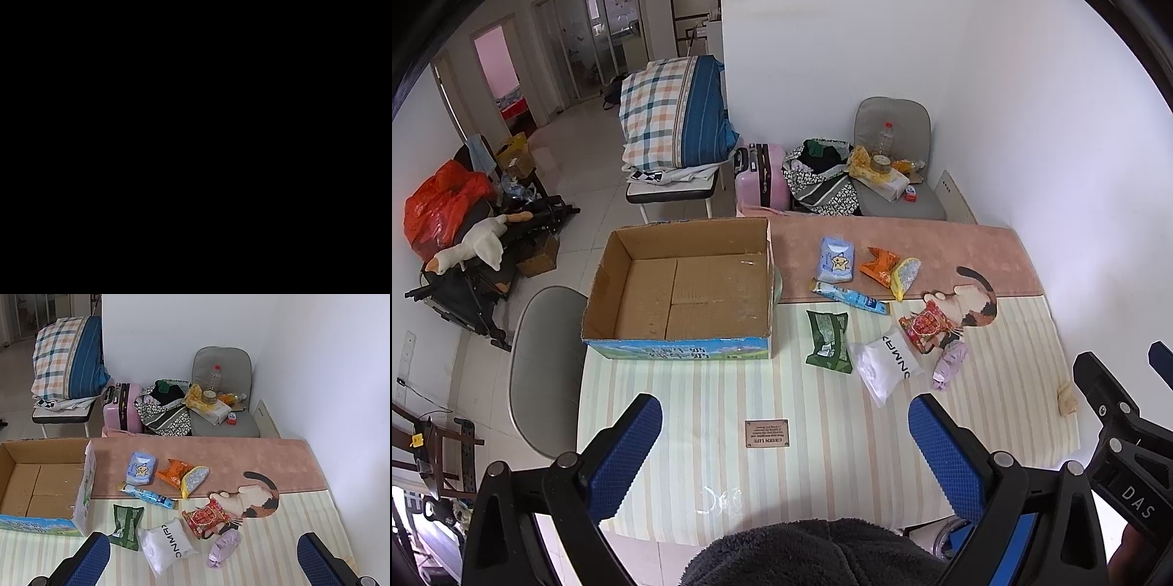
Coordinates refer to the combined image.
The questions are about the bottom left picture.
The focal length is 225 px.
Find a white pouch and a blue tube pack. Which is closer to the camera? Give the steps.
White pouch: pixel (166, 544), depth: about 50.5 cm
Blue tube pack: pixel (151, 495), depth: about 61.1 cm
Compare the depths: 50.5 < 61.1
Answer: white pouch
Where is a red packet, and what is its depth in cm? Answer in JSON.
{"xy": [207, 519], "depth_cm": 58.5}
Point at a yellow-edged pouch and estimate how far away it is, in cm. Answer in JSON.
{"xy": [194, 479], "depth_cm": 65.8}
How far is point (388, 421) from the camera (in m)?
0.483
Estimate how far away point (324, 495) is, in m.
0.747
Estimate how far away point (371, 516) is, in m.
0.554
